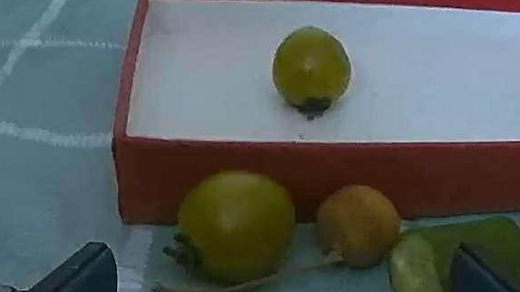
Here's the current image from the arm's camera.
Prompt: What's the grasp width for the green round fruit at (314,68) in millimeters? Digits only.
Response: 35

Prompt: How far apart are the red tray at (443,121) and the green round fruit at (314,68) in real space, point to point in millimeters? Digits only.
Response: 66

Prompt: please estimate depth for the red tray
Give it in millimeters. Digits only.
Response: 305

